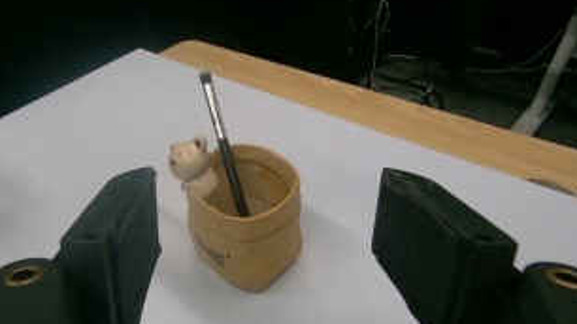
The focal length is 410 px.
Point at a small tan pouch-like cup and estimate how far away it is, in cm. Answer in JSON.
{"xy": [247, 245], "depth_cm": 25.7}
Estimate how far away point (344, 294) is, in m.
0.282
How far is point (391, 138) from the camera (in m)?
0.404
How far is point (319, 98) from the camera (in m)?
0.511
